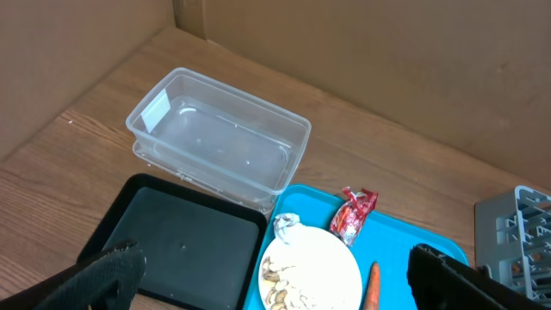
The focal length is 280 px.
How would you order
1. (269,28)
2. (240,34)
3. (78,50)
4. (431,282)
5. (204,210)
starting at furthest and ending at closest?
1. (240,34)
2. (269,28)
3. (78,50)
4. (204,210)
5. (431,282)

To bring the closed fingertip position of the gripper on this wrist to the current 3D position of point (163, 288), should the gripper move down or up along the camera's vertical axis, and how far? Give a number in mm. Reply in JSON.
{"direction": "down", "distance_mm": 184}

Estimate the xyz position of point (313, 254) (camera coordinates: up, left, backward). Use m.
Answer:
(-0.184, -0.070, -0.524)

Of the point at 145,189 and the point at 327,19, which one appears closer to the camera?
the point at 145,189

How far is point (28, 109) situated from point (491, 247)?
37.85 inches

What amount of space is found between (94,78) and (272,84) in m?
0.43

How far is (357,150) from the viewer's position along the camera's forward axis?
69.2cm

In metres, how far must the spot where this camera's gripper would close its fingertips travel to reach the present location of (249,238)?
0.45

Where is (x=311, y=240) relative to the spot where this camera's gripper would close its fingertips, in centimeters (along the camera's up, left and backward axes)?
(-12.7, -6.7, -43.5)

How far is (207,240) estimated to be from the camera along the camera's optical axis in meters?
0.51

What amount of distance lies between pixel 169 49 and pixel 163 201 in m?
0.45

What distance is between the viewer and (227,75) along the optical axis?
2.470ft

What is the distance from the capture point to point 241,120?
0.65m

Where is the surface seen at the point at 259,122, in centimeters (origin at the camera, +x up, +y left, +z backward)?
(7.5, 3.8, -63.0)

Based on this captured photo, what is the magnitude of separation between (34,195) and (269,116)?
462mm

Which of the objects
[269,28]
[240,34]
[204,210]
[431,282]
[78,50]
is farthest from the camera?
[240,34]

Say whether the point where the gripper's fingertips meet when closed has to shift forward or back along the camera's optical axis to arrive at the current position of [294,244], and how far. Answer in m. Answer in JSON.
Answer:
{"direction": "forward", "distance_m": 0.424}

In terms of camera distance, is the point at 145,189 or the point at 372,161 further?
the point at 372,161

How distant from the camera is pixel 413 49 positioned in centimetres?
60.6

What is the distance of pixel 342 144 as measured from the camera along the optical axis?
27.31 inches

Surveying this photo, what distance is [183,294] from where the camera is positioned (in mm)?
459

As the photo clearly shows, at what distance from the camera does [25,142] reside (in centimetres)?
54.8

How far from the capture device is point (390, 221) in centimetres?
59.2

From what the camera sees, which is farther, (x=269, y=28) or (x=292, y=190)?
(x=269, y=28)

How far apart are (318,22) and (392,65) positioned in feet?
0.65

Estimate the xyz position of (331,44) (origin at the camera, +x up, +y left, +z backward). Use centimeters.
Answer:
(27.1, -13.5, -67.6)

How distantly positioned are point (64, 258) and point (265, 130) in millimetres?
439
